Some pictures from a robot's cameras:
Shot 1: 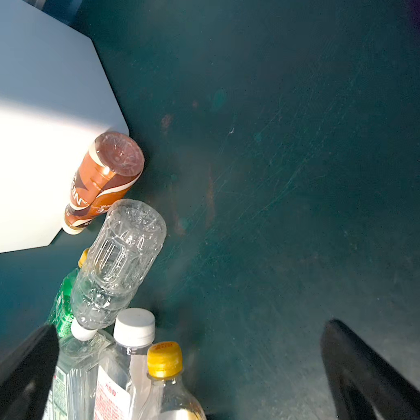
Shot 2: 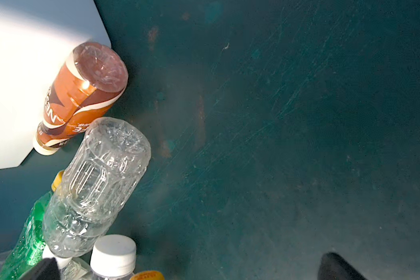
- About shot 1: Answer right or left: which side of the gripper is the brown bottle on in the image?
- left
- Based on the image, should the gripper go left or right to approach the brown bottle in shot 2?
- left
